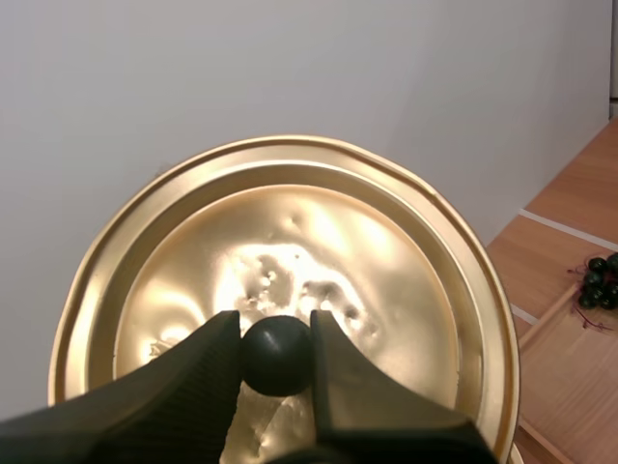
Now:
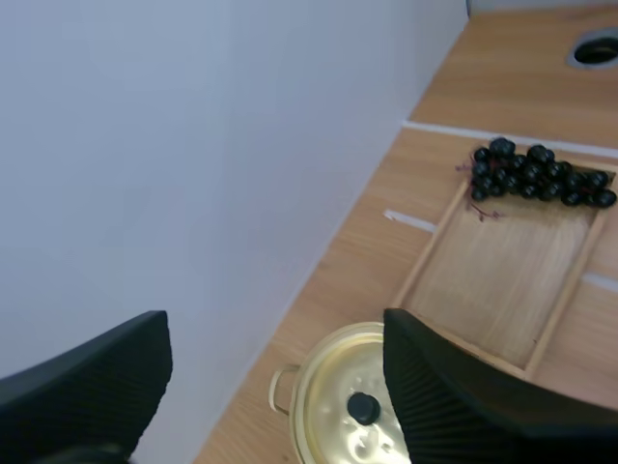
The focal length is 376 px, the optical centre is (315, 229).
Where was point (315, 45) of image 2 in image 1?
[458, 143]
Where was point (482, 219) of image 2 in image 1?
[585, 327]
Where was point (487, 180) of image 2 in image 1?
[598, 290]
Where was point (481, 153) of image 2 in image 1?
[597, 263]
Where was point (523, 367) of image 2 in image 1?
out of view
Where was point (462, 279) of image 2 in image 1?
[553, 378]
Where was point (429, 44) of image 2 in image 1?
[561, 144]
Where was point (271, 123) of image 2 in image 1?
hidden
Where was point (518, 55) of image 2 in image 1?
out of view
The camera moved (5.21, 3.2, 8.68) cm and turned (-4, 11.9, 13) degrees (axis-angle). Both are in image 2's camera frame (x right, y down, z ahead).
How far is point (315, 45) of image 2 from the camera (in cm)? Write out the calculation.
In image 1: (458, 143)
Lens distortion: small
Without the rotation = (458, 143) rotated by (4, -11.9, -13) degrees = (352, 99)
Disparity in y = 99 - 45 = 54 px
Pixels from centre = 99 - 229 = -130 px
Depth = (focal length * move down - pixels from centre * move ahead) / disparity = (376 * 3.2 - (-130) * 8.68) / 54 = (1203.2 - (-1128.4)) / 54 = 2331.6 / 54 = 43.2 cm
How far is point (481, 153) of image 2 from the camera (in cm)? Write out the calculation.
In image 1: (597, 263)
Lens distortion: small
Without the rotation = (597, 263) rotated by (4, -11.9, -13) degrees = (488, 186)
Disparity in y = 186 - 153 = 33 px
Pixels from centre = 186 - 229 = -43 px
Depth = (focal length * move down - pixels from centre * move ahead) / disparity = (376 * 3.2 - (-43) * 8.68) / 33 = (1203.2 - (-373.24)) / 33 = 1576.44 / 33 = 47.8 cm
